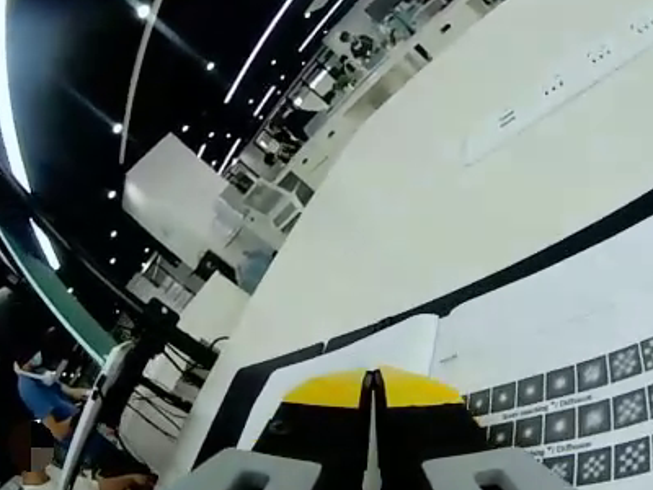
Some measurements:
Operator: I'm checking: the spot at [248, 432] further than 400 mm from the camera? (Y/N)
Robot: N
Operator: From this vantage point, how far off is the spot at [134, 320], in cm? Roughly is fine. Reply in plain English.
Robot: Relative to the camera, the spot at [134, 320] sits at a depth of 50 cm.
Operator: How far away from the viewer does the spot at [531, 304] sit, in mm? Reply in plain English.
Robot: The spot at [531, 304] is at a depth of 98 mm.
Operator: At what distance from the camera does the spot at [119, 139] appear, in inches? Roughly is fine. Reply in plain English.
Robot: The estimated depth of the spot at [119, 139] from the camera is 146 in.
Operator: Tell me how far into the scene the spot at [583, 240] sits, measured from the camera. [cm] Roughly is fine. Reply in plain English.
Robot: The distance from the camera to the spot at [583, 240] is 10 cm.
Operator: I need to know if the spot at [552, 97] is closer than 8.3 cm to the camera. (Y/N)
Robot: N
